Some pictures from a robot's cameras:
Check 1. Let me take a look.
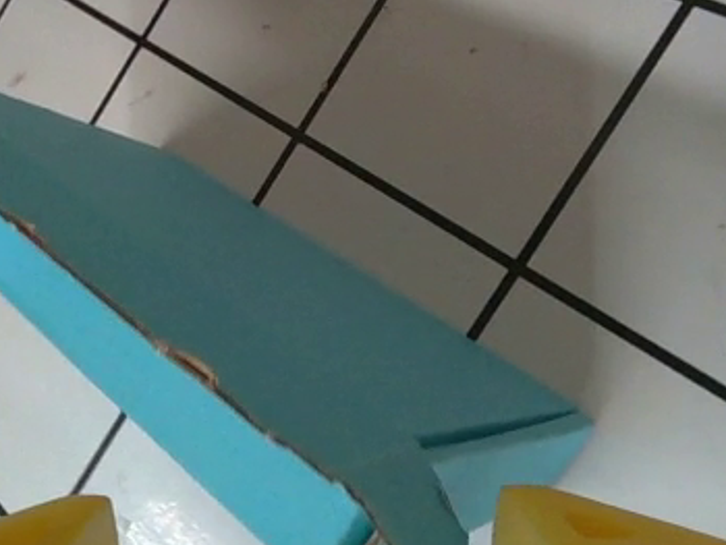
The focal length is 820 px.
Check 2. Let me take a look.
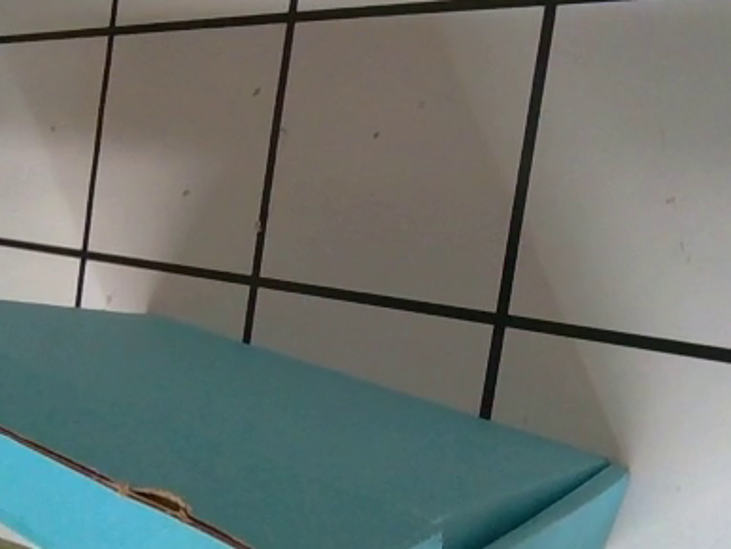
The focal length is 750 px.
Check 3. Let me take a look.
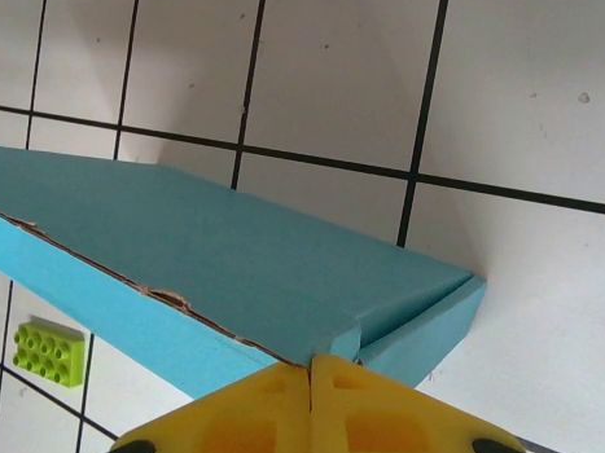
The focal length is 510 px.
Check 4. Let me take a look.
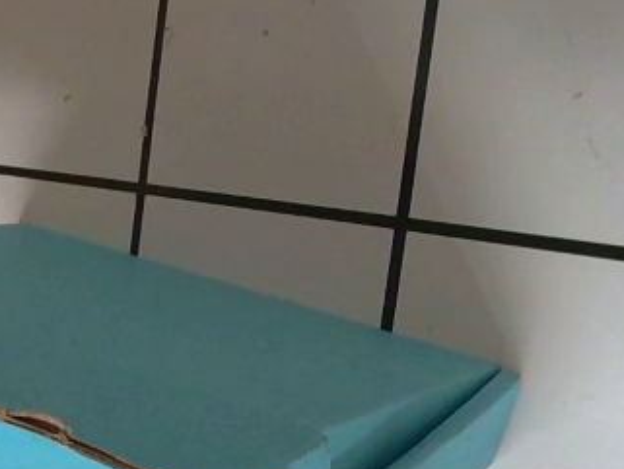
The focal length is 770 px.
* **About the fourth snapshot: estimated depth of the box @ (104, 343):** 6.0 in
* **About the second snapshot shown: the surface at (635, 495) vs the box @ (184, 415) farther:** the surface at (635, 495)
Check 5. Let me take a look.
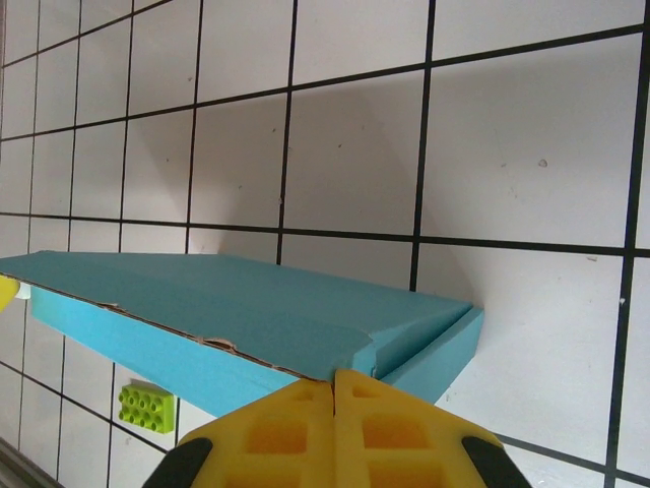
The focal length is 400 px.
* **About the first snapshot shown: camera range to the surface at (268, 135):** 12.5 in
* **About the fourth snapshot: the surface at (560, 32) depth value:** 8.6 in
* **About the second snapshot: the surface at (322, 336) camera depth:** 10.6 in
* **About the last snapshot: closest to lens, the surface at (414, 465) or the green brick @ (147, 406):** the surface at (414, 465)
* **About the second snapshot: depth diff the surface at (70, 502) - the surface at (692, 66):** -3.2 in
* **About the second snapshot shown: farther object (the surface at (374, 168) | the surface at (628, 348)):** the surface at (374, 168)
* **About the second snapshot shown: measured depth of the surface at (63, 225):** 13.7 in
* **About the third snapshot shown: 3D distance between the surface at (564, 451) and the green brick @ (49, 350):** 12.3 in
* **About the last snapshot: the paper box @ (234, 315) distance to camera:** 5.0 in
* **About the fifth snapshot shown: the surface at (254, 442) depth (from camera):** 2.7 in
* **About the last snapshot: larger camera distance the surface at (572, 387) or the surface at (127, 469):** the surface at (127, 469)
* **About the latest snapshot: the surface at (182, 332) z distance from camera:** 4.7 in
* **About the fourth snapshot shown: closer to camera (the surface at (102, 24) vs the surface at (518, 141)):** the surface at (518, 141)
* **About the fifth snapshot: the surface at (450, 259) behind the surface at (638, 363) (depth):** 1.8 in
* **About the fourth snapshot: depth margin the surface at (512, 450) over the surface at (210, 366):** 2.9 in
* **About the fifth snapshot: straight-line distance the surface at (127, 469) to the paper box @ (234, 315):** 14.0 in
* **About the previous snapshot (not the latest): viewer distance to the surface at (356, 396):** 5.8 in
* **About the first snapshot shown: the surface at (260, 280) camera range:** 8.1 in
